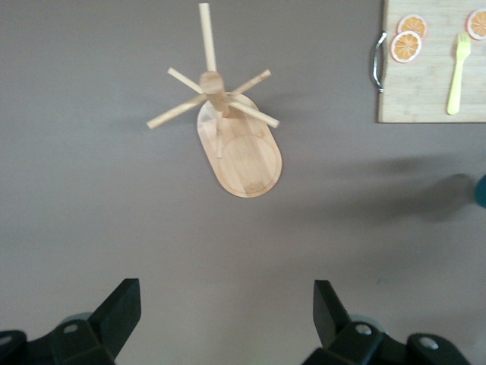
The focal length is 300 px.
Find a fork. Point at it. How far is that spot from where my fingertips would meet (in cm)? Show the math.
Where the fingertips would meet: at (226, 297), depth ≈ 16.4 cm
Fork: at (463, 51), depth ≈ 57.5 cm
Forward = object depth - fingertip depth = 57.5 - 16.4 = 41.1 cm
Right of the fingertips ≈ 44.0 cm
Down from the fingertips ≈ -32.6 cm
Total distance = sqrt(forward^2 + right^2 + down^2) = sqrt(41.1^2 + 44.0^2 + (-32.6)^2) = 68.5 cm
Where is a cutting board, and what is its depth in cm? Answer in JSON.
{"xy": [414, 96], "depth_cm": 59.0}
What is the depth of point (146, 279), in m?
0.643
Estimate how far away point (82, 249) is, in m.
0.627
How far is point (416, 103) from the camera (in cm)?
59.2
